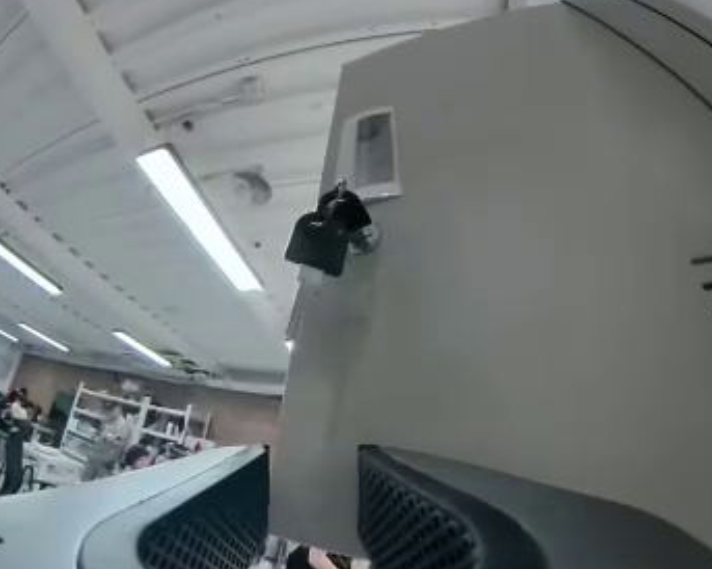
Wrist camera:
the point at (106, 289) depth: 2.8 metres
the point at (185, 327) observed depth: 3.4 metres
more remote of the point at (281, 293) and the point at (243, 190): The point at (281, 293)
range to the point at (162, 223): 2.0 metres
